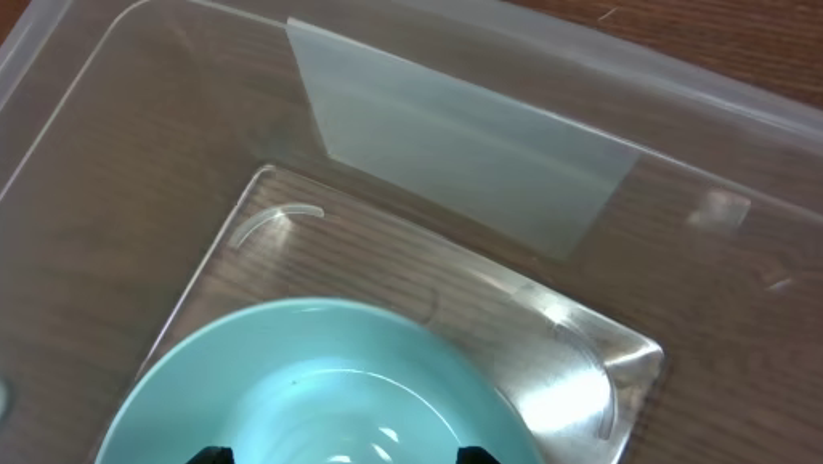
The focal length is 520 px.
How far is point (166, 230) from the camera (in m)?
0.199
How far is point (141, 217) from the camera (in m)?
0.185
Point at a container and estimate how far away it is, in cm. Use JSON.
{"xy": [71, 214], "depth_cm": 16.4}
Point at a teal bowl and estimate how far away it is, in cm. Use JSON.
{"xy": [313, 382], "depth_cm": 16.1}
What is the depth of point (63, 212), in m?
0.161
